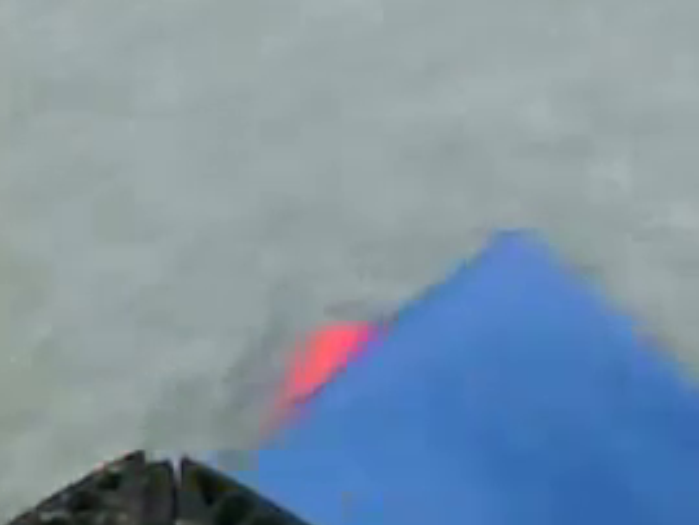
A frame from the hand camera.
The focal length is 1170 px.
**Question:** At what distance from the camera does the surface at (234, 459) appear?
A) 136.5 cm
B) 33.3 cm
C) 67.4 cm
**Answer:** B

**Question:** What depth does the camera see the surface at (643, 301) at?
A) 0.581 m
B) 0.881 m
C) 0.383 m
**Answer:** C

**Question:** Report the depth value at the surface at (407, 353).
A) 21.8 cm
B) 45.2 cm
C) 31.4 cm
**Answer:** C

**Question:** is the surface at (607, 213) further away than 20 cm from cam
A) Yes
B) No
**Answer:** A

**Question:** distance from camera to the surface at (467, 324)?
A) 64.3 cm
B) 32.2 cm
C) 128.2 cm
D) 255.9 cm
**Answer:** B

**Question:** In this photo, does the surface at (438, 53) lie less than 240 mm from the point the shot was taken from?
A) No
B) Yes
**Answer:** A

